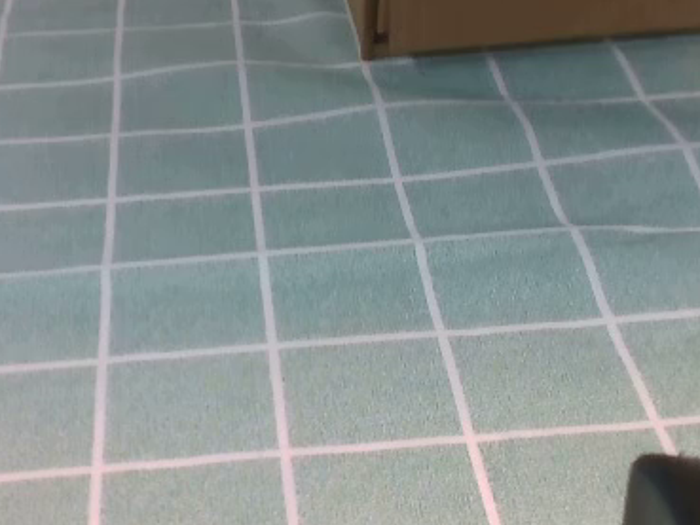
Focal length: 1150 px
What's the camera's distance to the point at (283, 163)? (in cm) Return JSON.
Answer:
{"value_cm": 38.7}
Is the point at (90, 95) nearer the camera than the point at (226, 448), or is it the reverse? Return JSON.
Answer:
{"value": "point at (226, 448)"}
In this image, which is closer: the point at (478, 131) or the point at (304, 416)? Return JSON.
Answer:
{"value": "point at (304, 416)"}
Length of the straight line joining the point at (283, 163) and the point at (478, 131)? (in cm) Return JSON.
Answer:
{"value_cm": 6.9}
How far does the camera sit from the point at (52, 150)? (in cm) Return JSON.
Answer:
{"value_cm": 39.2}
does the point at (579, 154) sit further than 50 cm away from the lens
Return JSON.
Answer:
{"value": false}
